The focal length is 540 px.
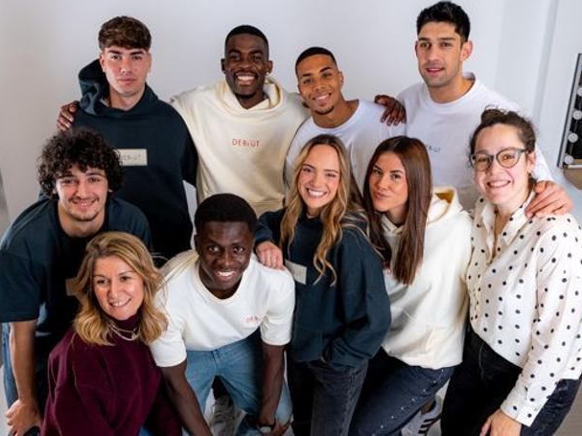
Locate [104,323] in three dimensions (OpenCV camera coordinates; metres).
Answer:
(-0.59, 0.34, 1.70)

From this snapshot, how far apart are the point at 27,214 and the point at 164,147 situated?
671mm

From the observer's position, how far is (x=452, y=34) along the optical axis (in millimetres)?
2199

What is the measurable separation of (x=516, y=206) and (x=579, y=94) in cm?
181

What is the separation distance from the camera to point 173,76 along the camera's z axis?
9.87 feet

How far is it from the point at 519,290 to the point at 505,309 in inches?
3.1

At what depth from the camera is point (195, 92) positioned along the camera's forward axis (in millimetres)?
2473

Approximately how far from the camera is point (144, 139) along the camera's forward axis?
7.52 ft

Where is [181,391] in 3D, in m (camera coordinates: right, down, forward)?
(-0.39, 0.61, 1.90)

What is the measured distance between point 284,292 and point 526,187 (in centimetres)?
87

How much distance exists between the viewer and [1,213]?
10.9 feet

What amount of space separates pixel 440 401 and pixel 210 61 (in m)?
2.16

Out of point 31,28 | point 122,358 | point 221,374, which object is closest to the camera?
point 122,358

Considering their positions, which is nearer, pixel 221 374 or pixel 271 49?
pixel 221 374

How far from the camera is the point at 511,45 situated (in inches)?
121

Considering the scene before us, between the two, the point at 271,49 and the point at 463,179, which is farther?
the point at 271,49

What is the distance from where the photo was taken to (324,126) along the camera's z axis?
2334 mm

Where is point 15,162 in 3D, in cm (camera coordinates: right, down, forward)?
(-161, -33, 313)

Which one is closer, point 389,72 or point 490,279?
point 490,279

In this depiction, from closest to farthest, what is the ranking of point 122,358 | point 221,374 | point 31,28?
point 122,358 < point 221,374 < point 31,28

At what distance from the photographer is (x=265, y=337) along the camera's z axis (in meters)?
1.99

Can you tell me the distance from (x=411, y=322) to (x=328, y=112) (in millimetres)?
942

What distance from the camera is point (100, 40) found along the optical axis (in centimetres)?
222
